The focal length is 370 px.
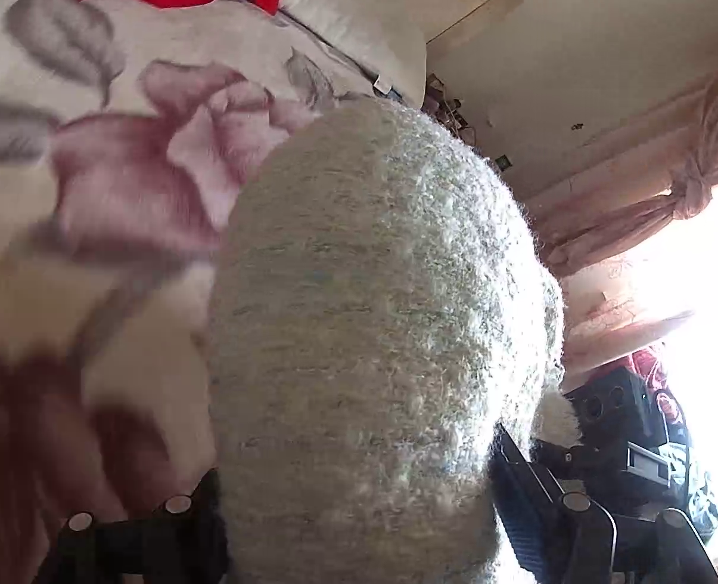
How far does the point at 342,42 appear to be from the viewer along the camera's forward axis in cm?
72.4

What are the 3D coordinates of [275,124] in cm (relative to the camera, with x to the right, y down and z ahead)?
(-10.4, -21.0, 41.5)

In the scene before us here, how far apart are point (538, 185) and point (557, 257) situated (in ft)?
1.35

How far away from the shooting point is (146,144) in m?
0.25

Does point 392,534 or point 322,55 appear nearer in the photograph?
point 392,534

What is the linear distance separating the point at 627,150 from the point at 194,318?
1657mm

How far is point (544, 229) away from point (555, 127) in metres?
0.68

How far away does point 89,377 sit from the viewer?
156 millimetres

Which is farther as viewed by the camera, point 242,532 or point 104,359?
point 104,359

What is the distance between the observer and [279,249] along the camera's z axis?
9.4cm

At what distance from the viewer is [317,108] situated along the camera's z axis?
1.726ft

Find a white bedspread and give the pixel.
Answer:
[72,124]

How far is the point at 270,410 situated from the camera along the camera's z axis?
80 mm

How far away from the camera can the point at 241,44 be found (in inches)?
17.56

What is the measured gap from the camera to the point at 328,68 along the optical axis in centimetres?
65.1

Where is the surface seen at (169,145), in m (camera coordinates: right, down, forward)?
(-0.166, -0.132, 0.273)

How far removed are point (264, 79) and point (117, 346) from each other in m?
0.43
